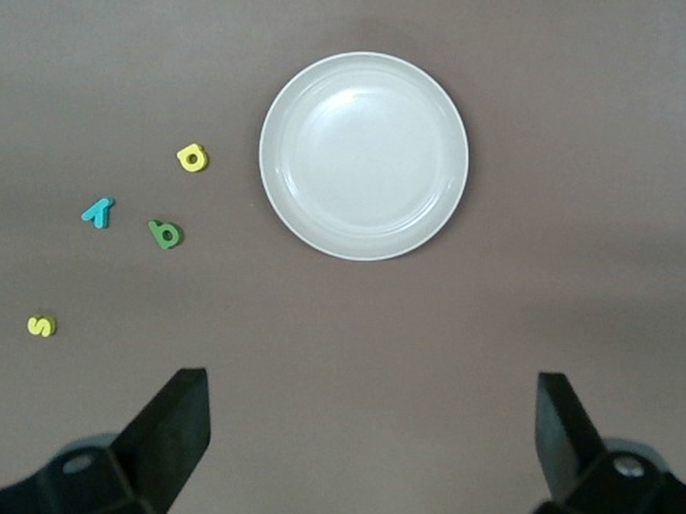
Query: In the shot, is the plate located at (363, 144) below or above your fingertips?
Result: The plate located at (363, 144) appears above the fingertips in the shot.
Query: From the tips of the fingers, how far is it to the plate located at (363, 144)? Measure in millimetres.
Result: Looks like 394mm.
